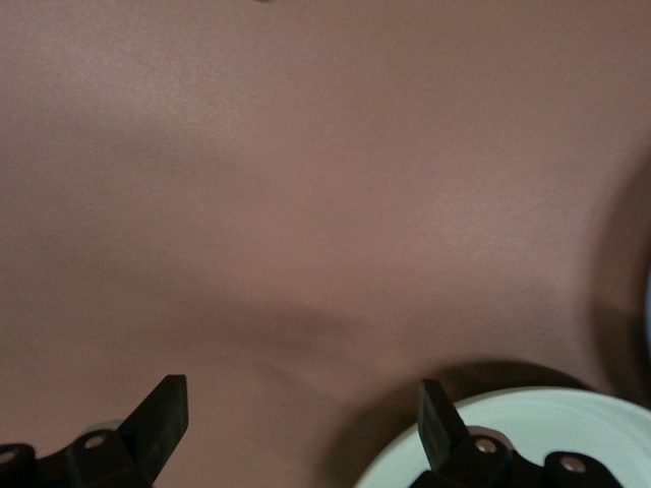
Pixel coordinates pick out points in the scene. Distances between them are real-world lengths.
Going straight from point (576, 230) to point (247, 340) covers 17.3 cm.
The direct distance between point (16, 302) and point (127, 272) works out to 5.8 cm.
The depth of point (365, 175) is 18.9 cm.
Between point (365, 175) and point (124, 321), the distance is 14.1 cm.
